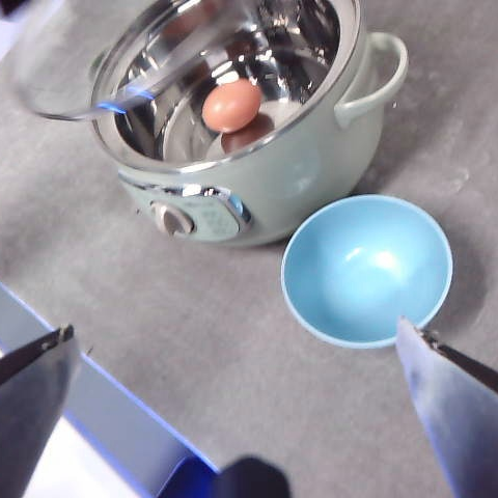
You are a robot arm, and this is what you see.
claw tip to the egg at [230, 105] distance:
327 mm
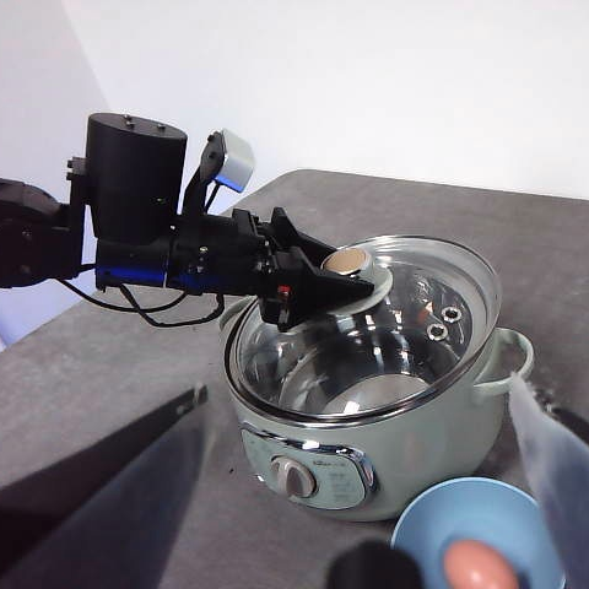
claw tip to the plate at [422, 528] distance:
326 mm
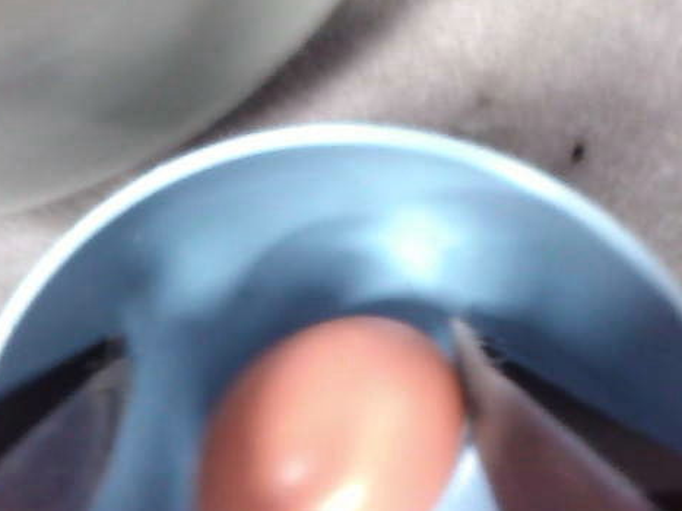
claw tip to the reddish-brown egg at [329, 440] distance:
25 mm
